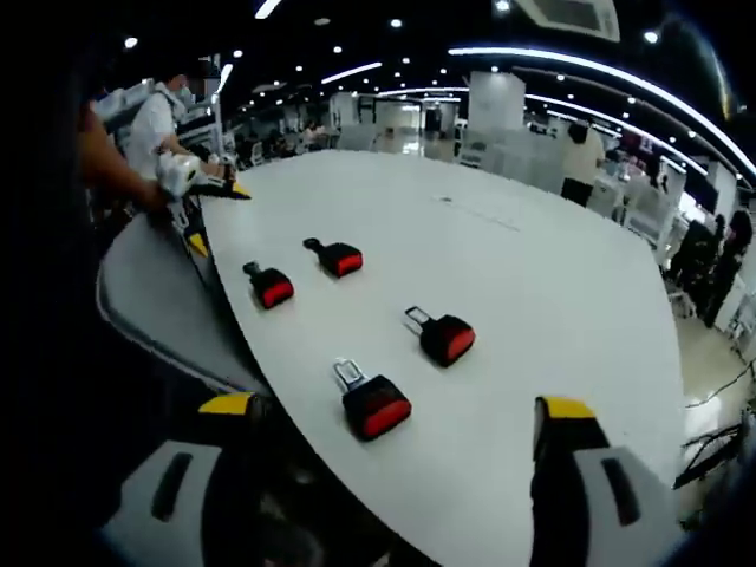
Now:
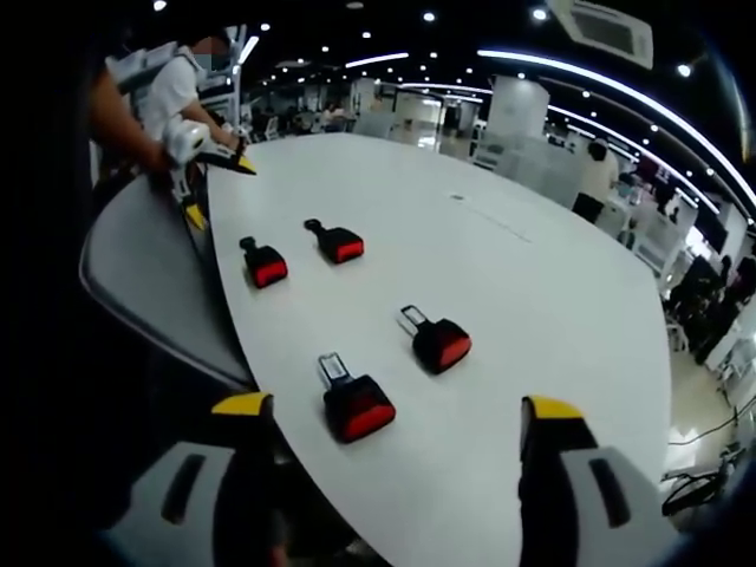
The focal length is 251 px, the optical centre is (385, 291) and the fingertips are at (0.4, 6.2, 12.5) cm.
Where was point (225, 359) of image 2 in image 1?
[245, 378]
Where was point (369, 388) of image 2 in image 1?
[384, 387]
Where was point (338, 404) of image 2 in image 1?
[355, 405]
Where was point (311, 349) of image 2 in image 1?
[325, 358]
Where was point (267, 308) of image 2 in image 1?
[277, 327]
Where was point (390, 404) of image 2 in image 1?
[406, 400]
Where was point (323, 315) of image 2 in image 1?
[332, 326]
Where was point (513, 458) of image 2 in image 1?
[526, 456]
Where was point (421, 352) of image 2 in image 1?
[428, 349]
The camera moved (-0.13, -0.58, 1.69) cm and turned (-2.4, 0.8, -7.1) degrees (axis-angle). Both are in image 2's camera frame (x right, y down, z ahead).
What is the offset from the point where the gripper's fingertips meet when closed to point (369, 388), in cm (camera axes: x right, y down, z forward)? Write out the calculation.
In image 1: (384, 387)
Lens distortion: small
Without the rotation = (384, 387) rotated by (2.4, -0.8, 7.1) degrees = (370, 374)
Disparity in y = 374 − 388 = -14 px
Pixels from centre = 374 − 291 = 83 px
Depth = (focal length × move down − pixels from centre × move ahead) ÷ disparity = (251 × (-0.58) − 83 × 1.69) ÷ (-14) = (-145.58 − 140.27) ÷ (-14) = -285.85 ÷ (-14) = 20.4 cm
Right of the camera ≈ -1.4 cm
Down from the camera ≈ 8.3 cm
Offset = (right, down, depth) − fingertips = (-1.4, 8.3, 20.4) − (0.4, 6.2, 12.5) = (-1.8, 2.1, 7.9) cm
Between the fingers? no
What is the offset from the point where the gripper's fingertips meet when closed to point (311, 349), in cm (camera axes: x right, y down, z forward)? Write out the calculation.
In image 1: (325, 358)
Lens distortion: too large to triangulate
Depth by eye ≈ 25.2 cm
Right of the camera ≈ -7.8 cm
Down from the camera ≈ 6.1 cm
Offset = (right, down, depth) − fingertips = (-7.8, 6.1, 25.2) − (0.4, 6.2, 12.5) = (-8.2, -0.1, 12.7) cm
Between the fingers? no
